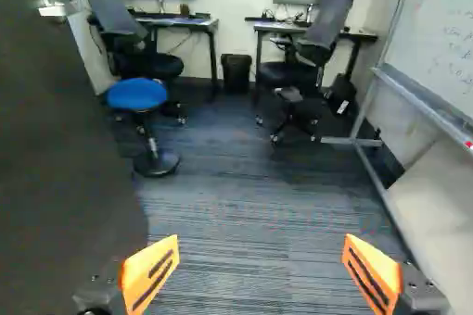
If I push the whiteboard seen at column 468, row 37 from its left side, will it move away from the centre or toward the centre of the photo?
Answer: away from the centre
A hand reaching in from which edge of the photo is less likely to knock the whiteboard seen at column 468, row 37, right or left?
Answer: left
